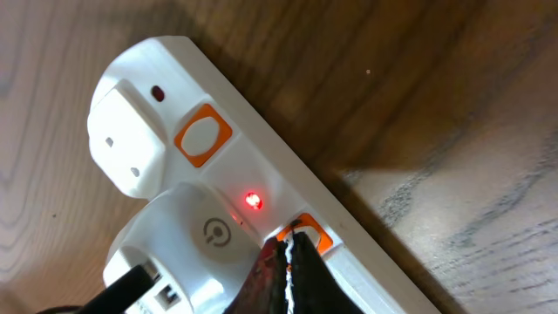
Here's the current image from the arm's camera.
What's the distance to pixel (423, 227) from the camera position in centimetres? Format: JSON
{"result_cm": 10.4}
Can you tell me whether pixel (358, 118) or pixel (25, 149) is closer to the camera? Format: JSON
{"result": "pixel (358, 118)"}
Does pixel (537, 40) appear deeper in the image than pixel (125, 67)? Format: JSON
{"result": false}
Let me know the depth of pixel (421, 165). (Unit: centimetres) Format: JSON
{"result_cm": 9.6}
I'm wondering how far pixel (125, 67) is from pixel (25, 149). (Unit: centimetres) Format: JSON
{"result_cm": 20.4}
